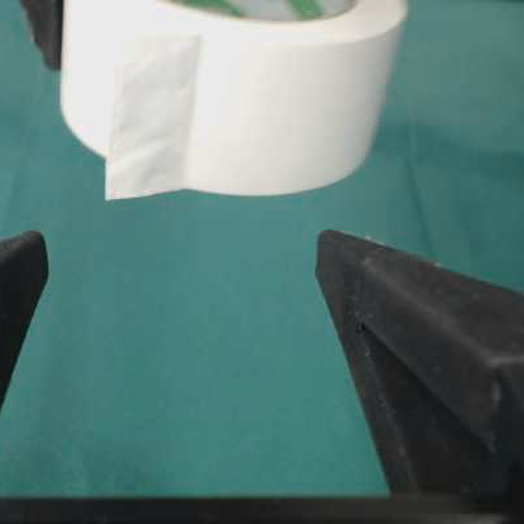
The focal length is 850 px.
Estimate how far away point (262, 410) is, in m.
0.39
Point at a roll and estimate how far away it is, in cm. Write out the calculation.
Pixel: (237, 81)
Edge pixels: (63, 65), (393, 57)
Size in the image = sqrt((393 - 63)^2 + (65 - 57)^2) = 330 px
Real size: about 9.3 cm
Distance from the camera = focal length * real size / size in the image = 850 * 9.3 / 330 = 24.0 cm
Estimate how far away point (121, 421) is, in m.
0.38
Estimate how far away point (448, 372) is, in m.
0.10
